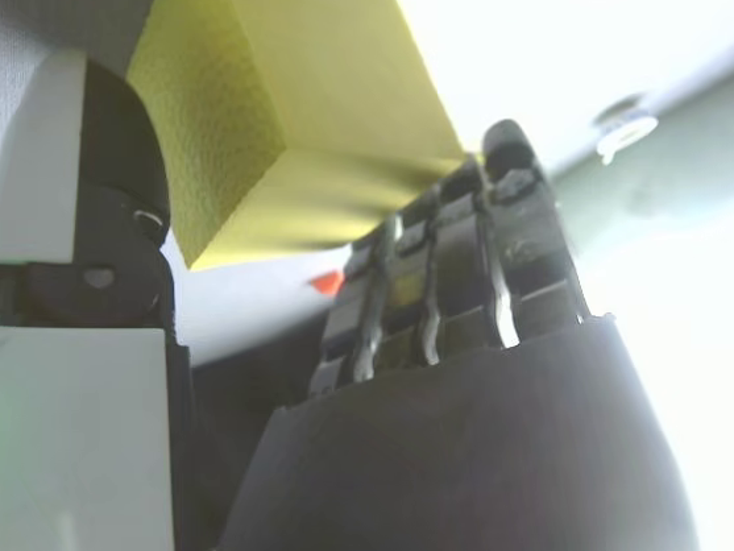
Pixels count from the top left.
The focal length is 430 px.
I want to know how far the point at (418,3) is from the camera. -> Approximately 14.8 centimetres.
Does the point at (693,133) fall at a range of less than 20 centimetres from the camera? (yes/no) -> No.
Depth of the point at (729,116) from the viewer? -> Approximately 37.4 centimetres.
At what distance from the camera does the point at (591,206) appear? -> Approximately 46.7 centimetres.
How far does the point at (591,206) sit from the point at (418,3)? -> Approximately 39.1 centimetres.
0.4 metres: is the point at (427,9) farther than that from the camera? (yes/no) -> No.
